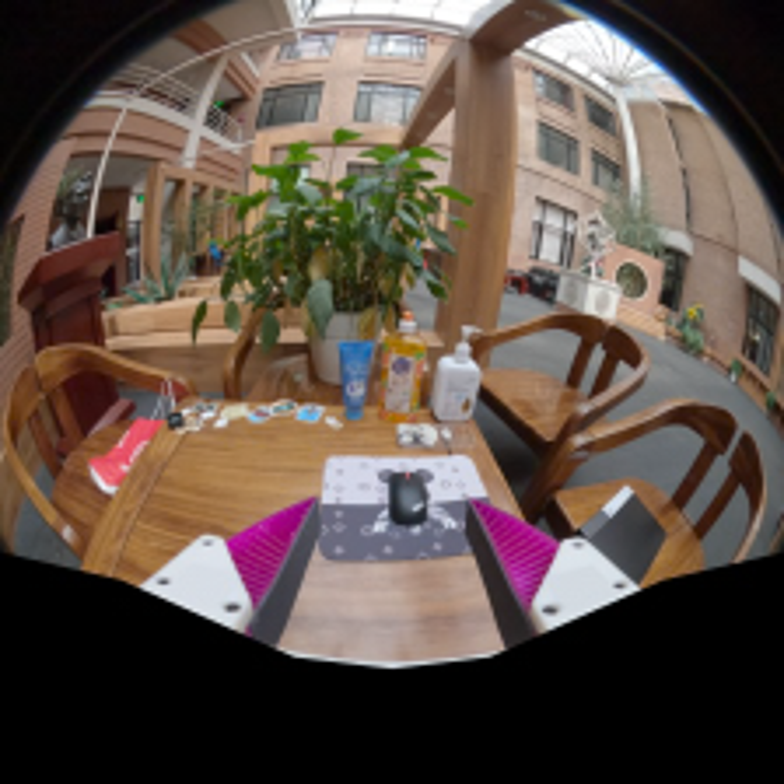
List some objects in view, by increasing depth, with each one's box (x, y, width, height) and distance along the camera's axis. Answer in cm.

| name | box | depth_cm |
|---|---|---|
| gray mouse pad | [318, 455, 168, 105] | 39.2 |
| black computer mouse | [388, 472, 39, 53] | 39.8 |
| orange liquid bottle | [378, 312, 49, 112] | 55.4 |
| blue tube | [340, 340, 34, 80] | 57.0 |
| white pump bottle | [430, 326, 53, 94] | 59.1 |
| wooden chair | [472, 315, 179, 143] | 105.3 |
| wooden chair | [224, 308, 116, 98] | 115.5 |

